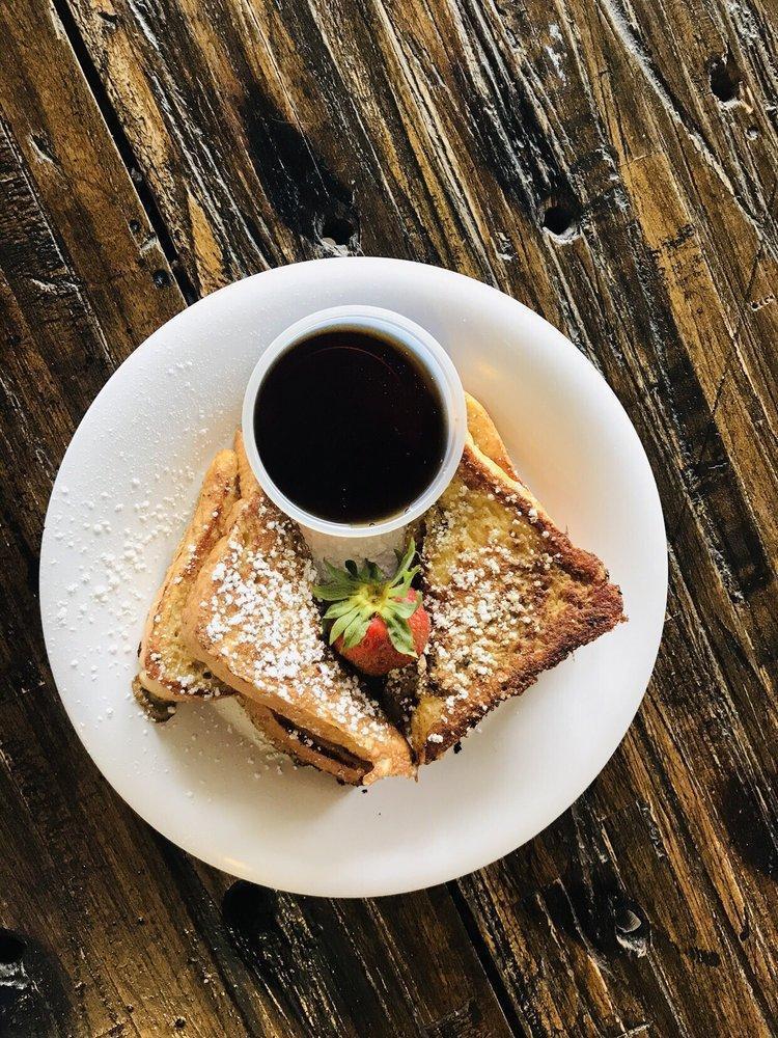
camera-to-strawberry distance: 402 mm
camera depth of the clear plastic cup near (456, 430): 410 mm
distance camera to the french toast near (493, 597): 418 mm
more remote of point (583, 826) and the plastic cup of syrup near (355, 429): point (583, 826)
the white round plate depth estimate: 423 mm
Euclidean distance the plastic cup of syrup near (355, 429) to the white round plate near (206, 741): 122 mm
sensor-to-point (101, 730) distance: 413 mm
